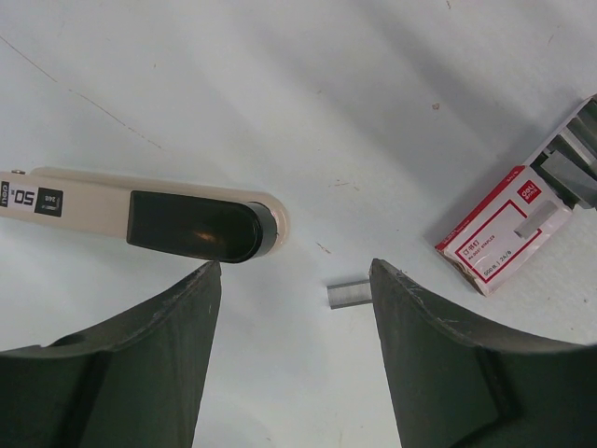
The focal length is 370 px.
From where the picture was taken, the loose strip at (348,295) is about 22.4 centimeters away.
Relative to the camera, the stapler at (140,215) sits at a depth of 17.1 centimeters.
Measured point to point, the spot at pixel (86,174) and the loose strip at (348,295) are 17.6 centimeters apart.
